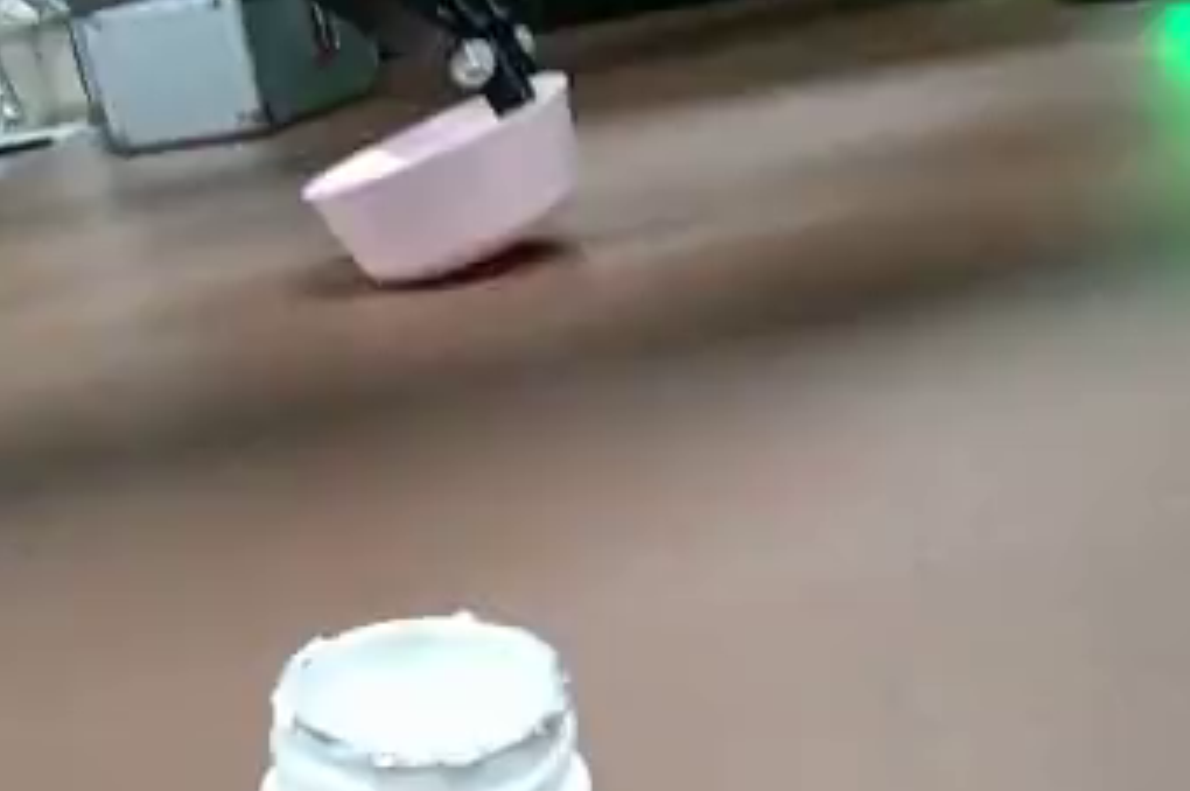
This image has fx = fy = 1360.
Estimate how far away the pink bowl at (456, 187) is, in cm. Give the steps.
Physical size ~ 10.1 cm
Edges: (345, 240), (571, 136)
Size in the image = sqrt((571 - 345)**2 + (240 - 136)**2) = 249 px
Depth = focal length * physical size / size in the image = 1360 * 10.1 / 249 = 55.2 cm
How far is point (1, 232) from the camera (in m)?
0.901
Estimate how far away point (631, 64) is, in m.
1.169
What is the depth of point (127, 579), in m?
0.332
